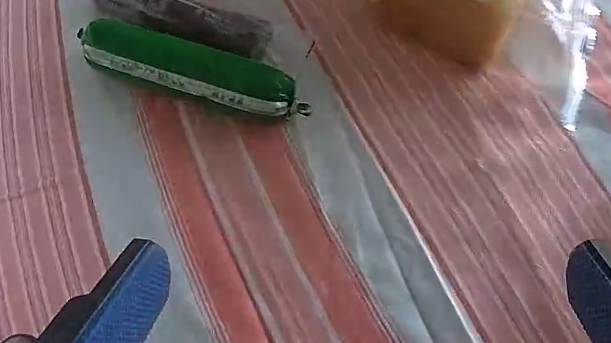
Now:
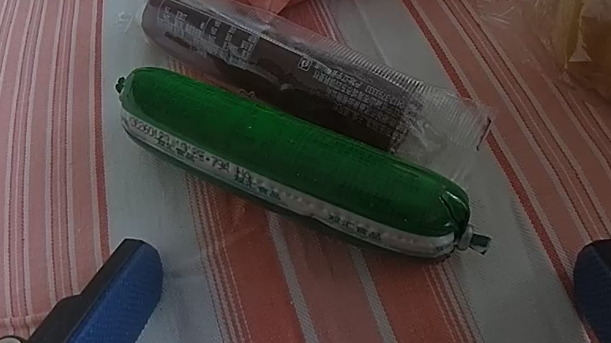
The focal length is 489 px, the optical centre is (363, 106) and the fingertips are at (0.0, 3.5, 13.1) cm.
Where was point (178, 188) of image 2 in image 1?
[122, 93]
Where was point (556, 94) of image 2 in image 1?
[368, 25]
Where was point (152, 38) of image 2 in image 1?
[98, 2]
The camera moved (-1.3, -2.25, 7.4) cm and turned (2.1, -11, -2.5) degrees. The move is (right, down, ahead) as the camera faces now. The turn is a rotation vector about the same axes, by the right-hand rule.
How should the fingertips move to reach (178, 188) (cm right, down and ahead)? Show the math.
In image 1: (122, 93)
Lens distortion: too large to triangulate
Estimated depth ≈ 11.9 cm
Right of the camera ≈ -4.8 cm
Down from the camera ≈ 2.1 cm
Offset = (right, down, depth) − fingertips = (-4.8, 2.1, 11.9) − (0.0, 3.5, 13.1) = (-4.8, -1.4, -1.2) cm
Between the fingers? maybe
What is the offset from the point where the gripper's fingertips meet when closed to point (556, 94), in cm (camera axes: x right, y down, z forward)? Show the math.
In image 1: (368, 25)
Lens distortion: too large to triangulate
Estimated depth ≈ 13.6 cm
Right of the camera ≈ 5.7 cm
Down from the camera ≈ -0.4 cm
Offset = (right, down, depth) − fingertips = (5.7, -0.4, 13.6) − (0.0, 3.5, 13.1) = (5.7, -3.9, 0.5) cm
Between the fingers? no
